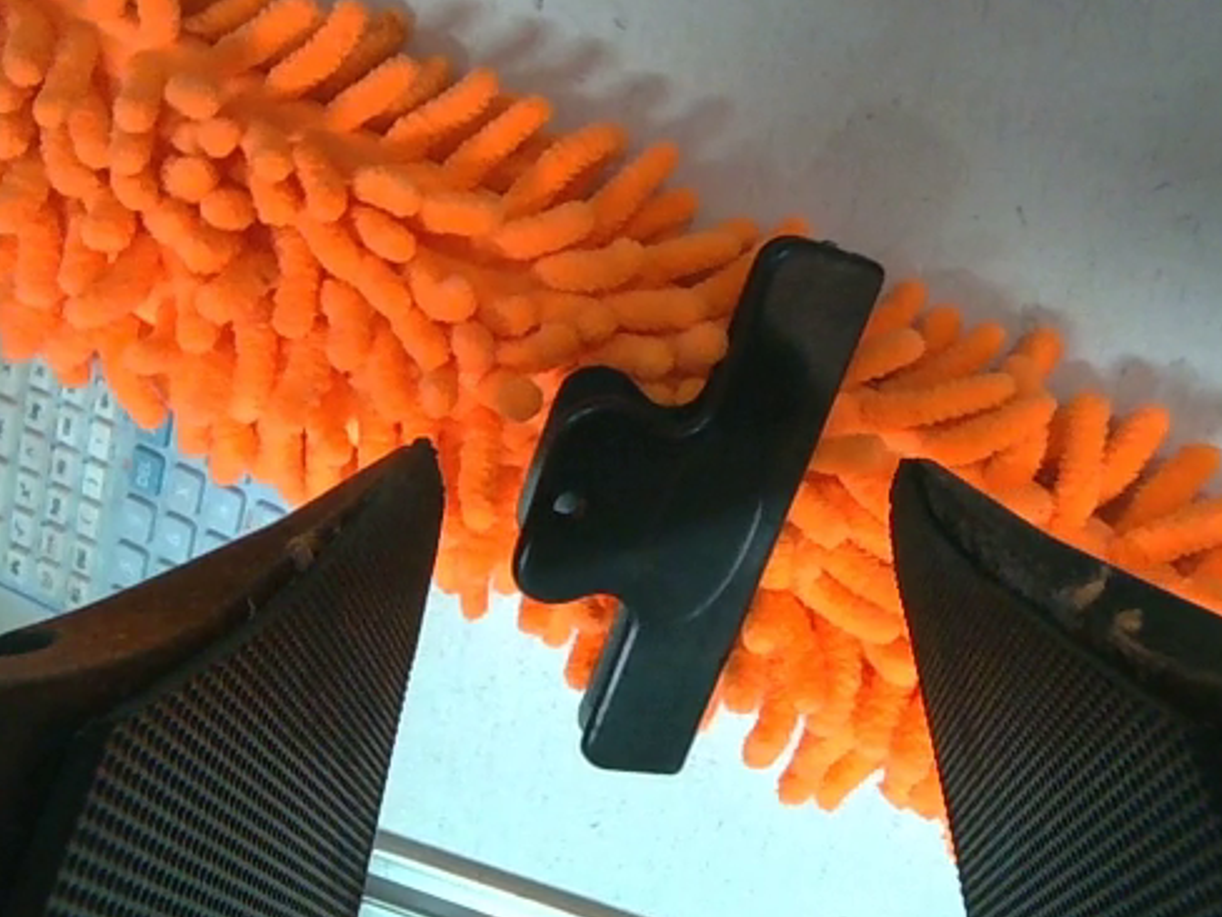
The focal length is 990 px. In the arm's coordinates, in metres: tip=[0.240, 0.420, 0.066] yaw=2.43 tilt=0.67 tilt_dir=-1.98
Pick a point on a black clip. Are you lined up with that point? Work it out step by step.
Black clip: at (654, 504)
Where the gripper would land if lowered vertically: (682, 450)
Gap right in the image ≈ -0.005 m
Gap up in the image ≈ -0.010 m
Image right, in the arm's axes = (cos(yaw), sin(yaw)) = (cos(2.43), sin(2.43)) = (-0.757, 0.653)
Image up, in the arm's axes = (-sin(yaw), cos(yaw)) = (-0.653, -0.757)
Move = gap right * image right + gap up * image up = -0.005 * (-0.757, 0.653) + (-0.010) * (-0.653, -0.757) = (0.010, 0.004) m
Target = tip + move = (0.240, 0.420) + (0.010, 0.004) = (0.250, 0.424) m
Distance to move = sqrt(0.010^2 + 0.004^2) = 0.011 m
Lined up (within 0.02 m)? 0.011 < 0.02, so yes
